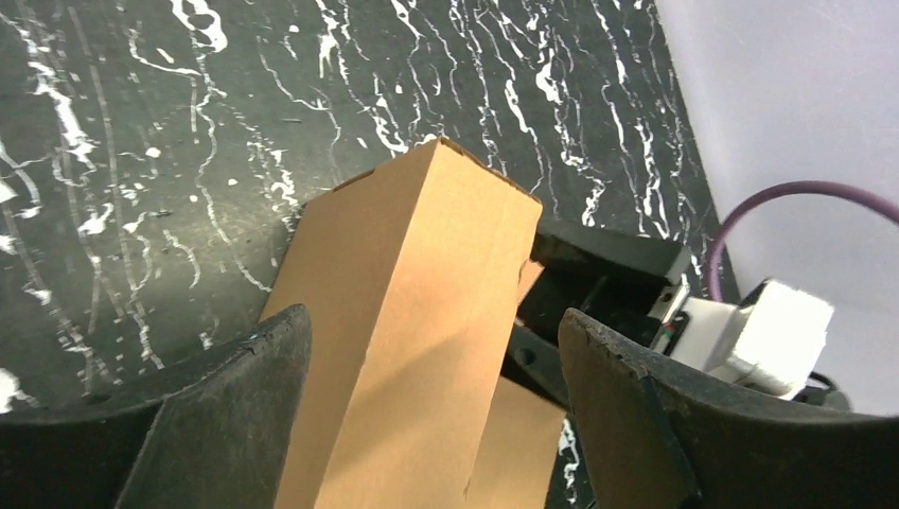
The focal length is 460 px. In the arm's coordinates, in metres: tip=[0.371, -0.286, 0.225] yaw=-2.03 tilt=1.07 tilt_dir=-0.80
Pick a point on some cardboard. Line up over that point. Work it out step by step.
Cardboard: at (410, 248)
Where the gripper would land: (401, 312)
Offset right in the image ≈ 0.003 m
Offset up in the image ≈ 0.024 m
Image right, in the arm's axes = (cos(yaw), sin(yaw)) = (cos(-2.03), sin(-2.03)) = (-0.443, -0.896)
Image up, in the arm's axes = (-sin(yaw), cos(yaw)) = (0.896, -0.443)
Move = offset right × image right + offset up × image up = 0.003 × (-0.443, -0.896) + 0.024 × (0.896, -0.443) = (0.020, -0.013) m
Target = tip + move = (0.371, -0.286) + (0.020, -0.013) = (0.391, -0.299) m
Length of the move = √(0.020² + (-0.013)²) = 0.024 m
Lined up to begin with (within 0.02 m)? 0.024 ≥ 0.02, so no
